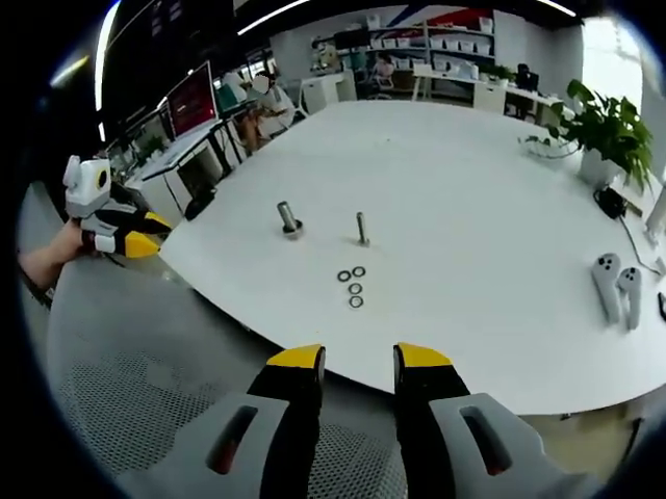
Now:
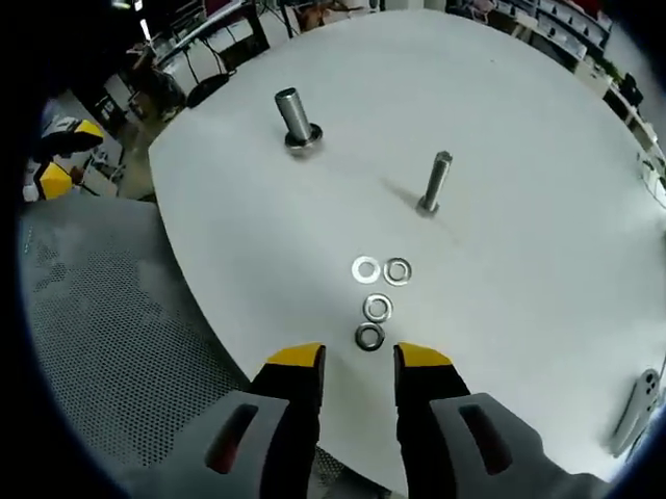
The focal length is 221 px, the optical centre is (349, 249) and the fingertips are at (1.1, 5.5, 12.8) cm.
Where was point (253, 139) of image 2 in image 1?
[258, 235]
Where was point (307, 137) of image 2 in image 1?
[295, 227]
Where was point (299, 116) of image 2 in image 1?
[289, 216]
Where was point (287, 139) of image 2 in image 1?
[284, 230]
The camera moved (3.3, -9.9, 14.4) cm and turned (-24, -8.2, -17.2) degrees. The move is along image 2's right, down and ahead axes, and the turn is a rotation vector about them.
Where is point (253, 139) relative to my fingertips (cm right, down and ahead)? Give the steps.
Same point in image 1: (258, 235)
Lens distortion: too large to triangulate
Depth by eye ≈ 21.7 cm
Right of the camera ≈ -11.2 cm
Down from the camera ≈ -12.9 cm
Offset = (right, down, depth) - fingertips = (-11.2, -12.9, 21.7) - (1.1, 5.5, 12.8) = (-12.3, -18.4, 8.9) cm
Between the fingers? no
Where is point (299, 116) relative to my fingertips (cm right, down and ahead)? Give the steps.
Same point in image 1: (289, 216)
Lens distortion: too large to triangulate
Depth by eye ≈ 15.5 cm
Right of the camera ≈ -4.1 cm
Down from the camera ≈ -11.0 cm
Offset = (right, down, depth) - fingertips = (-4.1, -11.0, 15.5) - (1.1, 5.5, 12.8) = (-5.2, -16.5, 2.7) cm
Between the fingers? no
